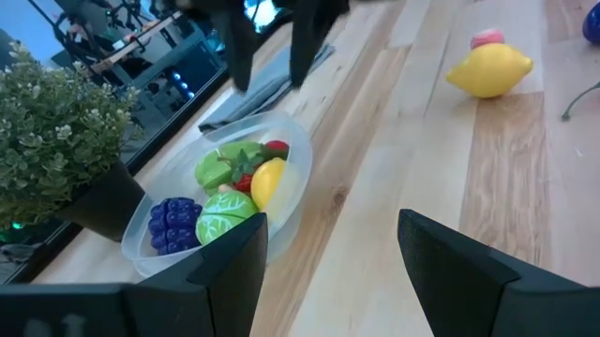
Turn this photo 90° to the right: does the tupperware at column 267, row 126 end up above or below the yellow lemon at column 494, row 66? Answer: above
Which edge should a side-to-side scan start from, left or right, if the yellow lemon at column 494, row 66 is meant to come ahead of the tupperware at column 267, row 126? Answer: right
